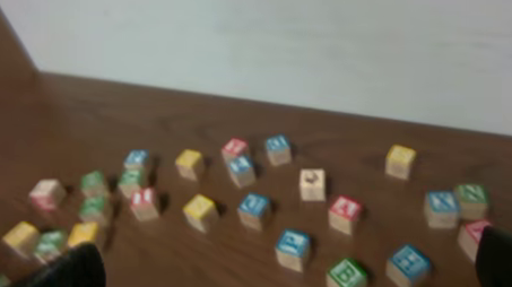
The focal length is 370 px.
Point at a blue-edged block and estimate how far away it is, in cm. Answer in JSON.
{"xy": [441, 199], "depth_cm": 43.2}
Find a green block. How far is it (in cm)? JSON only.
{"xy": [346, 272], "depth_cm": 37.5}
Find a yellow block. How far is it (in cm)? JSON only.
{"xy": [200, 205], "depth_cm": 47.3}
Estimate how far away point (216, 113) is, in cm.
68.8
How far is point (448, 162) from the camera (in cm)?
52.0
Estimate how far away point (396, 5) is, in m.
0.497
